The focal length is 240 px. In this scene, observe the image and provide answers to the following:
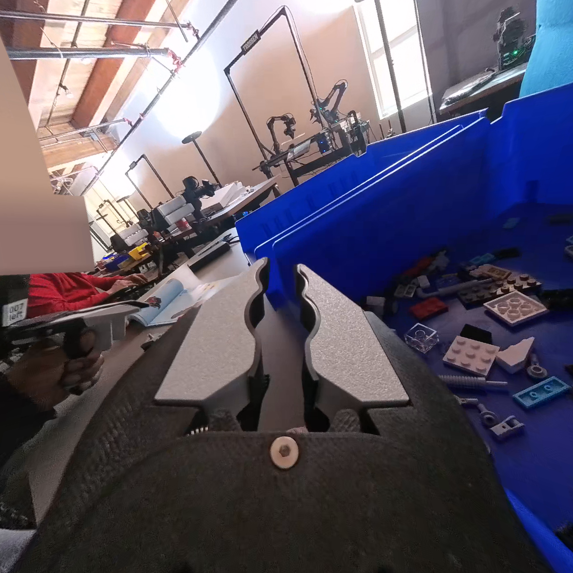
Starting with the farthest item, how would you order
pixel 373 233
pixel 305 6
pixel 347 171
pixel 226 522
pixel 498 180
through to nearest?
pixel 305 6
pixel 347 171
pixel 498 180
pixel 373 233
pixel 226 522

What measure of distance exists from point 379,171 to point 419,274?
27.4 cm

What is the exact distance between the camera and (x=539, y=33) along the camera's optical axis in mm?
303

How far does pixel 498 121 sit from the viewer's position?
240mm

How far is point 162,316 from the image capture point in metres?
0.505

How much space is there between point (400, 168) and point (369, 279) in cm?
10.7

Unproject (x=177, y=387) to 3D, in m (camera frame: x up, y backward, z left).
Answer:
(-0.028, -0.067, 0.030)

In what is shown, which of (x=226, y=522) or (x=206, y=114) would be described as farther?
(x=206, y=114)

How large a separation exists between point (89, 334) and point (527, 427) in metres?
0.440

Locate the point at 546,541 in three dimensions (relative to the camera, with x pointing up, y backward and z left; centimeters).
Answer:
(-6.7, -6.5, -6.9)

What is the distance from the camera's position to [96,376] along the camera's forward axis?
36.9 centimetres

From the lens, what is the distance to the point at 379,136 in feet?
10.923

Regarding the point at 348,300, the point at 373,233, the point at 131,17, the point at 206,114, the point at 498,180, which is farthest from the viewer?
the point at 206,114

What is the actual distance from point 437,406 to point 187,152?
5802mm

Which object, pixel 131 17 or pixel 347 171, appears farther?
pixel 131 17

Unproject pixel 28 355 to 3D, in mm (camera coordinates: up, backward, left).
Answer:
(-89, -314, 334)

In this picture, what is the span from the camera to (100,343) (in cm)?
34.1

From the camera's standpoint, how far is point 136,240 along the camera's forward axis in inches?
71.53

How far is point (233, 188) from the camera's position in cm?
184.1

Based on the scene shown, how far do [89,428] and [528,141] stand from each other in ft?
1.256

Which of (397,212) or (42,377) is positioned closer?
(397,212)

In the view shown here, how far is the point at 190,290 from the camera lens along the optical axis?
1.835 feet

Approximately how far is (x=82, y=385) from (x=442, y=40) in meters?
3.744
